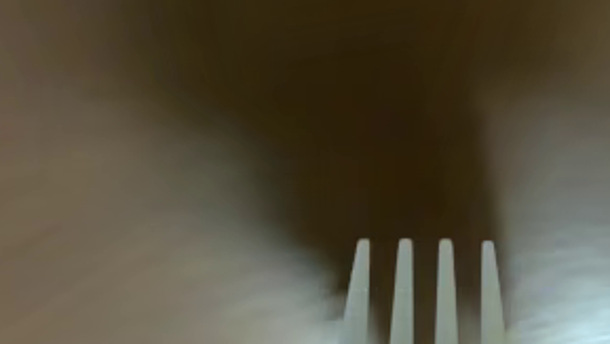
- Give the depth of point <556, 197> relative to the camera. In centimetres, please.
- ~9.8 centimeters
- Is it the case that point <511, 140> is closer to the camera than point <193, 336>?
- yes
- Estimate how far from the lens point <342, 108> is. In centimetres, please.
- ~10.0 centimeters
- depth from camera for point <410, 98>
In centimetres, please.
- ~9.7 centimeters
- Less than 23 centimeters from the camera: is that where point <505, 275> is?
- yes
